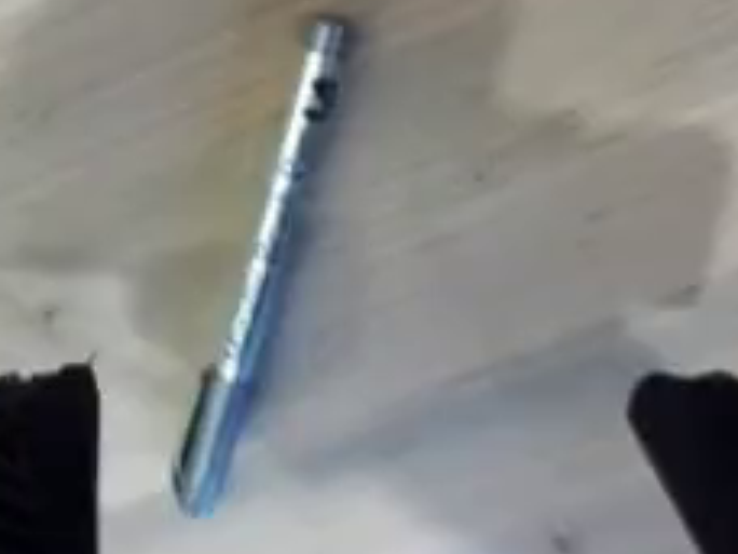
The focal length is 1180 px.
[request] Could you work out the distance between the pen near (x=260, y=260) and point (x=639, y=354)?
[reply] About 10.4 centimeters.
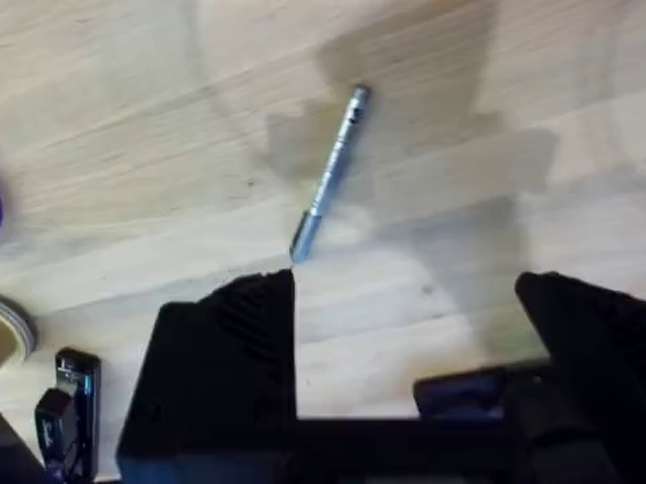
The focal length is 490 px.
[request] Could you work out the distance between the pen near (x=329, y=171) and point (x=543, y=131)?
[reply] About 14.4 centimeters.
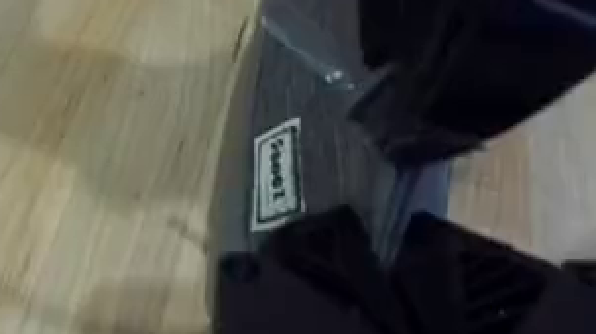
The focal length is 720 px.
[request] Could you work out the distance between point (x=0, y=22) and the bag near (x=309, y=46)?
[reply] About 15.5 centimeters.
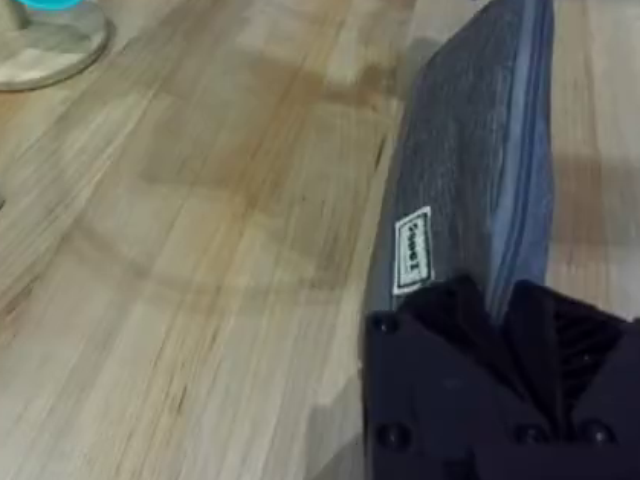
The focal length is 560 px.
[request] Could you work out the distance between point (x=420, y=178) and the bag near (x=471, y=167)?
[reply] About 3.7 centimeters.
